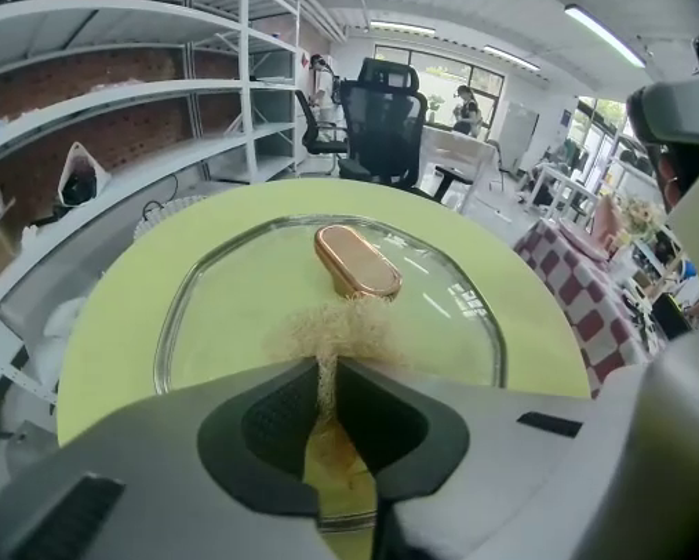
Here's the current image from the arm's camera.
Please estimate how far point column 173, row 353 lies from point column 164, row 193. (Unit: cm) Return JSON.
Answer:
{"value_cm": 190.5}
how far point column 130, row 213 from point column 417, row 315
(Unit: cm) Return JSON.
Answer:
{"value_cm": 190.9}
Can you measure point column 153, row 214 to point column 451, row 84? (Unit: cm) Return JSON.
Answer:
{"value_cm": 640.8}
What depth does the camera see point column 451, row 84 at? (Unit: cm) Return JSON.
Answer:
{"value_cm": 366.2}
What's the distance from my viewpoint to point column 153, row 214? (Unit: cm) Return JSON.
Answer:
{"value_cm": 77.4}
